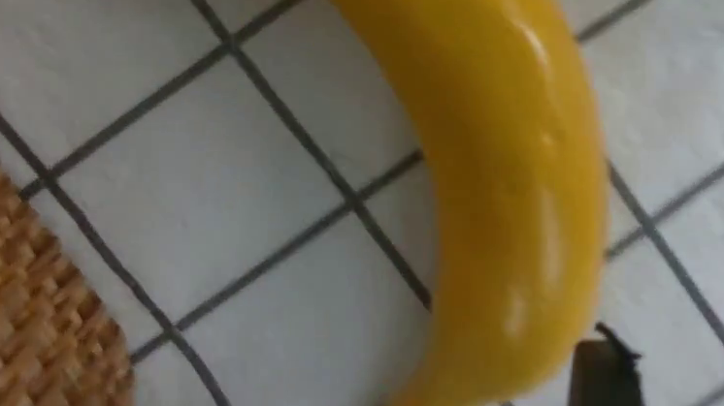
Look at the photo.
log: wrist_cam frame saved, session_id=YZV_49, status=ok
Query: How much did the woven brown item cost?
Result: I can't tell its price from the photo.
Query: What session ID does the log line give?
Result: YZV_49
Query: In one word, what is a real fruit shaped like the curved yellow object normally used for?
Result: Eating
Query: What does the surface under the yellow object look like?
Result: White squares with dark lines
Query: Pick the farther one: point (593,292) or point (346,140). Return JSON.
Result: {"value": "point (346,140)"}
